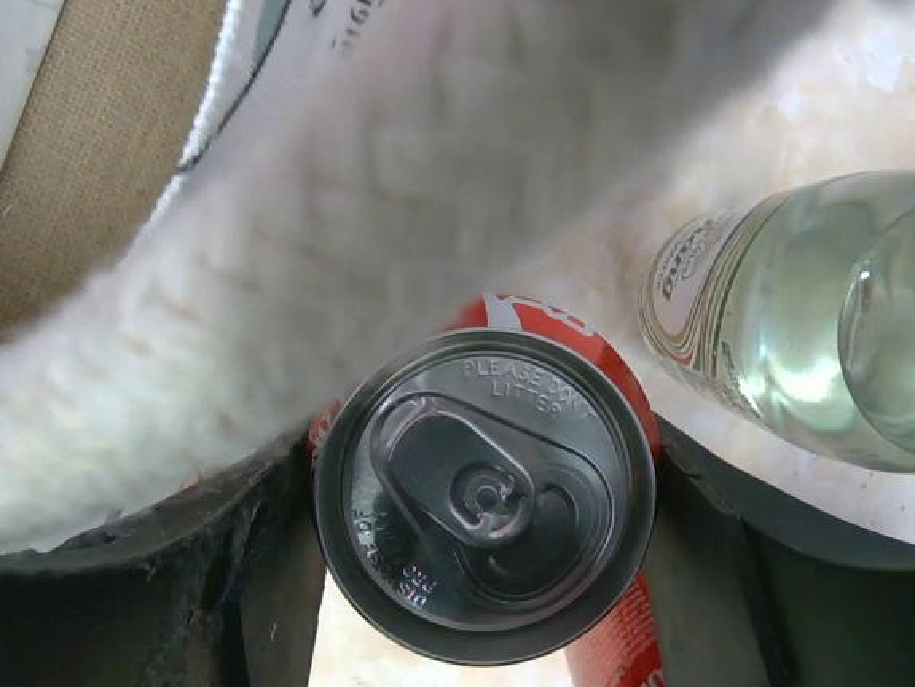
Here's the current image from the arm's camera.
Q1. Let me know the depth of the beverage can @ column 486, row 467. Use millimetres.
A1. Close to 101 millimetres.

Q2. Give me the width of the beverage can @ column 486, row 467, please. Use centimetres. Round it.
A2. Somewhere near 6 centimetres.

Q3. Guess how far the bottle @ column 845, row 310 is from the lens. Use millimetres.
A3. Approximately 112 millimetres.

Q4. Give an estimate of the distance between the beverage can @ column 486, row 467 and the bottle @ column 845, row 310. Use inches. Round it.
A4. I get 3 inches.

